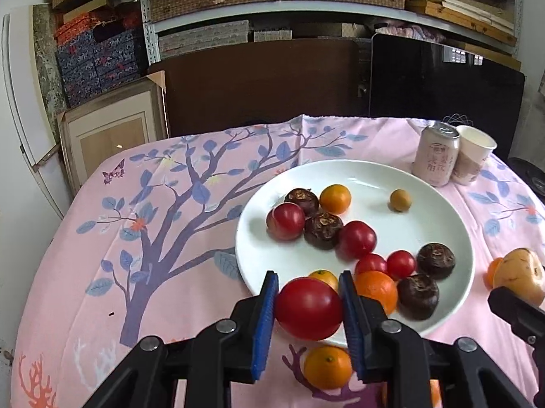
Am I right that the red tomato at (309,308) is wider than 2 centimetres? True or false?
True.
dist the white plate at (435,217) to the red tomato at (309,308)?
It comes to 25.2 centimetres.
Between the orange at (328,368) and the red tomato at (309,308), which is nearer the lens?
The red tomato sits closer.
